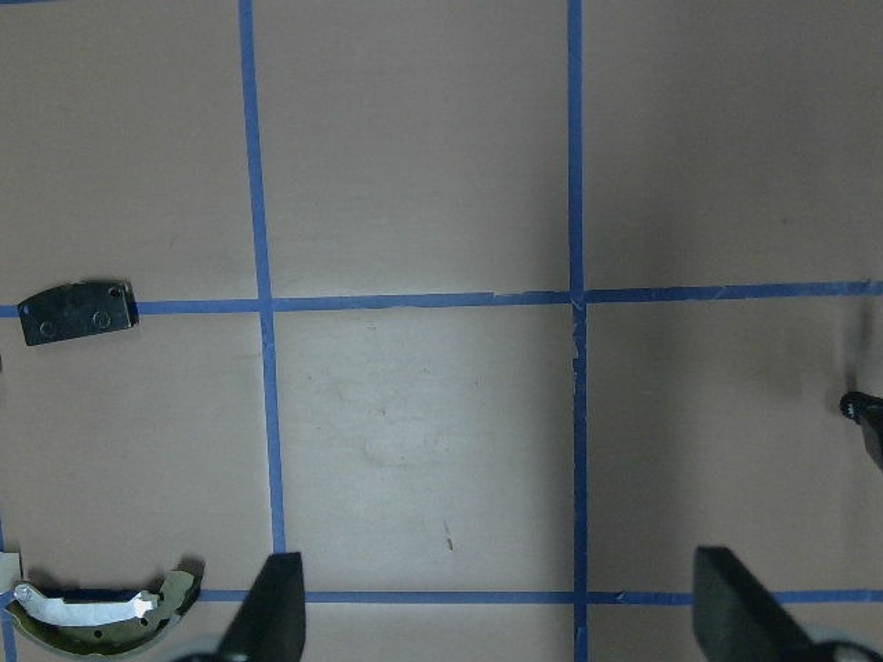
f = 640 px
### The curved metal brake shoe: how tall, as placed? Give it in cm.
2.5 cm.

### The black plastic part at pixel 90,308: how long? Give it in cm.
9.1 cm.

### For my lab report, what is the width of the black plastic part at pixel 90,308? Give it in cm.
4.2 cm.

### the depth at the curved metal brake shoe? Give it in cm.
51.7 cm.

